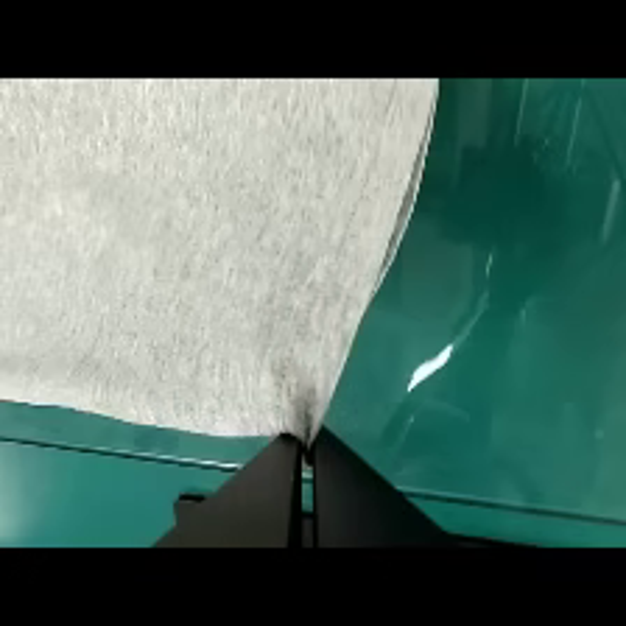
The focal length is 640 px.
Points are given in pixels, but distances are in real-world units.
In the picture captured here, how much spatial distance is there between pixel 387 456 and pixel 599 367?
0.10 metres

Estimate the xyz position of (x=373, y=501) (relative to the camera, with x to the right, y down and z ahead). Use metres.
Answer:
(0.019, 0.028, 0.118)

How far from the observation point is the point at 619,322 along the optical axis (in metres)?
0.24

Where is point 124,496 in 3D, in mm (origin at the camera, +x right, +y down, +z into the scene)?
(-83, 84, 362)

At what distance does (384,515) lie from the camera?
11.3cm

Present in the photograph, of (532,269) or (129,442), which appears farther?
(129,442)

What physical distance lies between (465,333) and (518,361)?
0.080 ft

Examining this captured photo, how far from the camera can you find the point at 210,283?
0.25m

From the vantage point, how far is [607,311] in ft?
0.80

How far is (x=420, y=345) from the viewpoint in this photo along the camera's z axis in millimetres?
272

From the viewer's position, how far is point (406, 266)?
259mm

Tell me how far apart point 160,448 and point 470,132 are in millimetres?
214

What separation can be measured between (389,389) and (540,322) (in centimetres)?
6.9

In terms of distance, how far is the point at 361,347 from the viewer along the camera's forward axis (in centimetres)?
28.0

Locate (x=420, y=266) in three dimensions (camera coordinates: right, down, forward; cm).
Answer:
(6.0, -3.3, 25.7)

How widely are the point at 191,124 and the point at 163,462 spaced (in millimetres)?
185

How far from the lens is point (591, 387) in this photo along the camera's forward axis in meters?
0.26

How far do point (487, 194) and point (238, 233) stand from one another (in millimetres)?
93

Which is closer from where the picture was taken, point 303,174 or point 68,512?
point 303,174

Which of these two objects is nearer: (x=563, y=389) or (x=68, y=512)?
(x=563, y=389)

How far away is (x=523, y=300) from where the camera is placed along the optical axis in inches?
9.91
